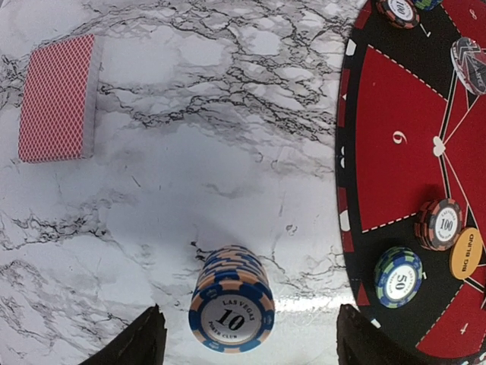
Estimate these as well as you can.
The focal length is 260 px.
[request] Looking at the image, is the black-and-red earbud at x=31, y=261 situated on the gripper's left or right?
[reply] Not in view.
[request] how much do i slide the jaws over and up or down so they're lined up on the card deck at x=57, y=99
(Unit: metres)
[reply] 0.133 meters to the left and 0.086 meters up.
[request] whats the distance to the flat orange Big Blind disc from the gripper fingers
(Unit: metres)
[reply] 0.210 meters.
